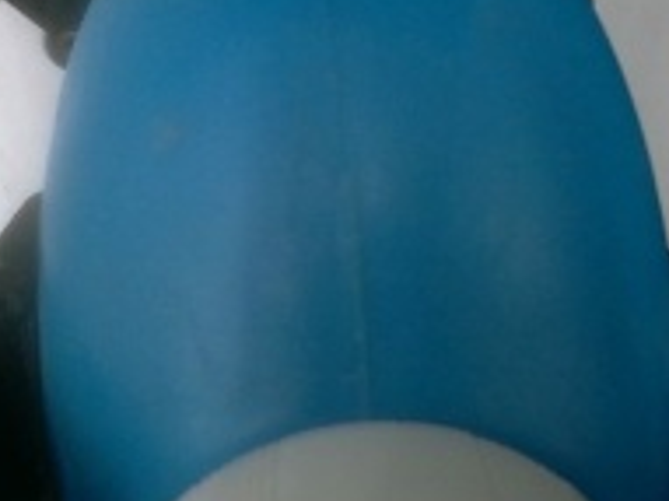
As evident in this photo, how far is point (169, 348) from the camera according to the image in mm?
69

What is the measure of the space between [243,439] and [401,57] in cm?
3.8

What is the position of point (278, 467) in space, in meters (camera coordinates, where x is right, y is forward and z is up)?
(-0.005, 0.061, -0.017)

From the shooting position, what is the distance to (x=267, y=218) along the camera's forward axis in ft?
0.23

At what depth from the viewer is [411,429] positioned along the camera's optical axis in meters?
0.07

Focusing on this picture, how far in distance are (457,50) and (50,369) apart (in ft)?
0.17

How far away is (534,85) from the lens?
7.5 cm

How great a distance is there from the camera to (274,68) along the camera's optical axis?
7.1 cm

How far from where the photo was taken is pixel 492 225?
0.07 m

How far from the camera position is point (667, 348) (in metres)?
0.08

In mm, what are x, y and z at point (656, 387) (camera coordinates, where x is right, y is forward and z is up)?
(30, 76, -13)

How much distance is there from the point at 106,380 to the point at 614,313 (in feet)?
0.16

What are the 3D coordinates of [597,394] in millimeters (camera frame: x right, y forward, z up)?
(23, 73, -13)

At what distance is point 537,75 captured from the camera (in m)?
0.07

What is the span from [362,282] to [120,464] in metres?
0.03

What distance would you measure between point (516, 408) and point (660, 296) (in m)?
0.02

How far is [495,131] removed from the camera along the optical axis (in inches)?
2.85

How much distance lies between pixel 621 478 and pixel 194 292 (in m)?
0.04
